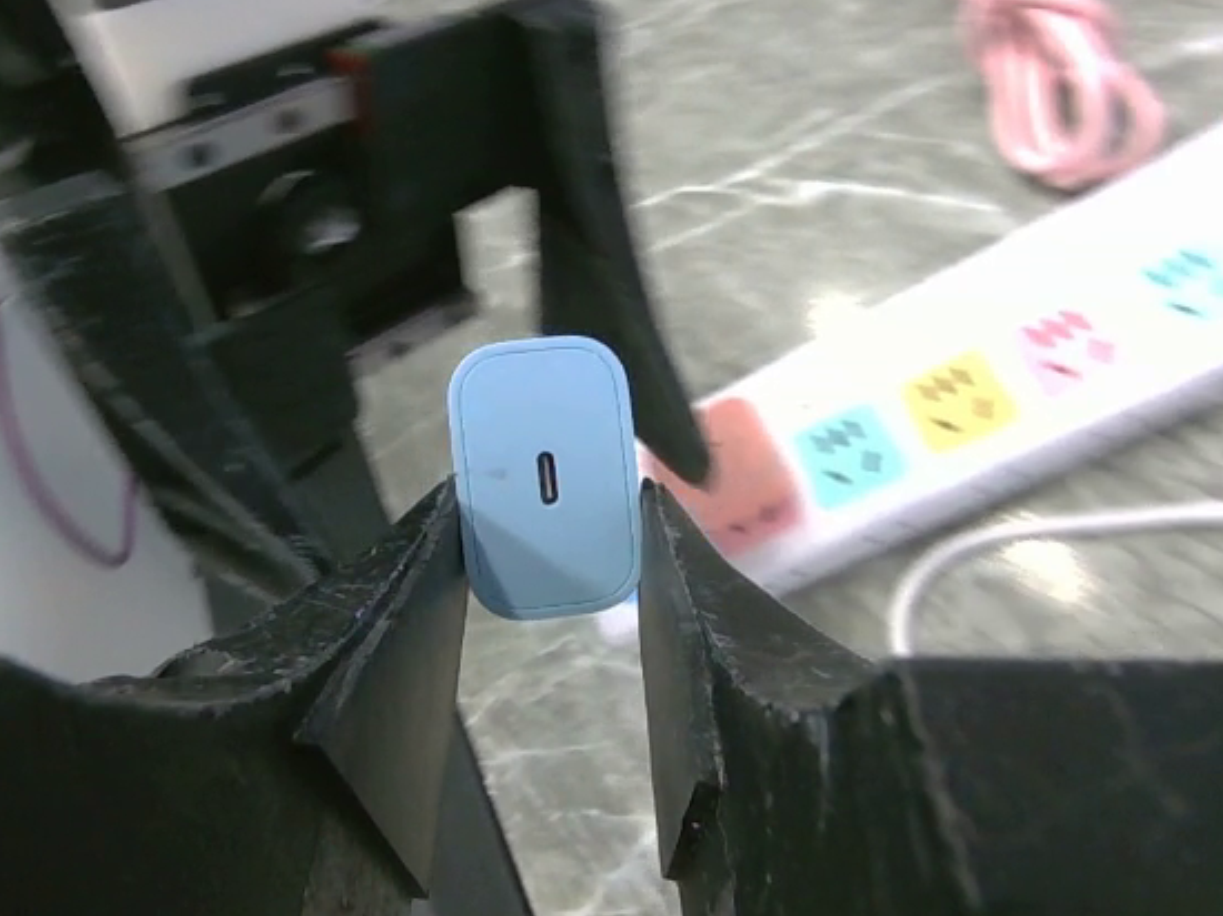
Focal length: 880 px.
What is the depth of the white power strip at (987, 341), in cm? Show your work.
Physical span ≈ 8.3 cm
Endpoints: (950, 270), (1057, 472)
Span in pixels = sqrt((1057 - 950)^2 + (472 - 270)^2) = 229 px
Distance = focal length * physical span / span in pixels = 880 * 8.3 / 229 = 31.9 cm
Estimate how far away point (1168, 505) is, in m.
0.292
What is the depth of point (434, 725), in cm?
11.8
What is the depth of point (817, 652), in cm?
8.0
